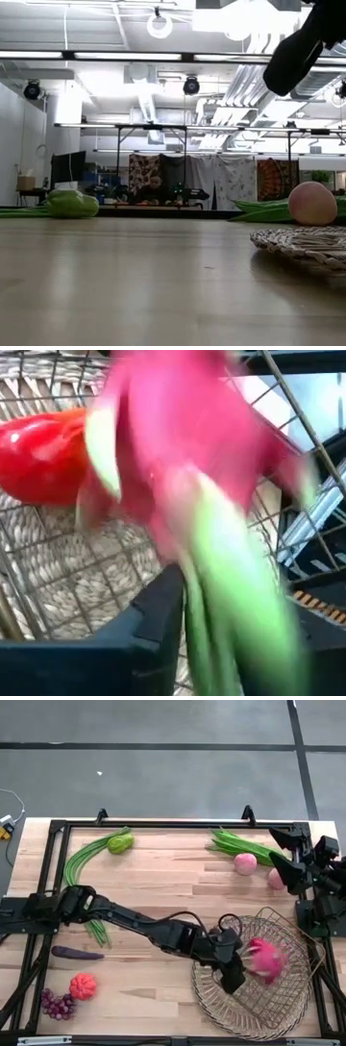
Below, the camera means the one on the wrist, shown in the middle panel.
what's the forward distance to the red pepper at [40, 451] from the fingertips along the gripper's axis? 9.1 centimetres ahead.
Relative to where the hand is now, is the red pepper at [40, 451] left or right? Pretty sure it's left.
